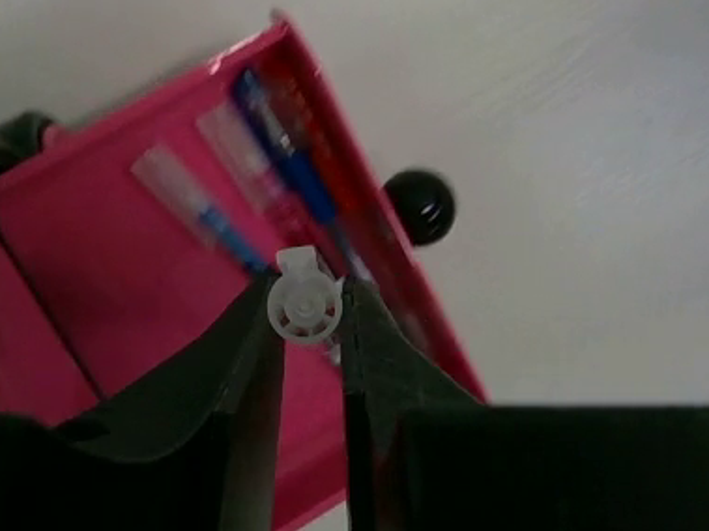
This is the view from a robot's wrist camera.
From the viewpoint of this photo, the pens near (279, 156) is 0.269 meters away.
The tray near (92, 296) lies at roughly 0.271 meters from the camera.
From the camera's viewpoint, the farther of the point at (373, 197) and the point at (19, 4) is the point at (19, 4).
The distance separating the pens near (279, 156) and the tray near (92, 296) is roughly 0.087 meters.
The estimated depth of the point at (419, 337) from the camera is 0.298 meters.
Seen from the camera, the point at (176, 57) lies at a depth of 0.317 meters.
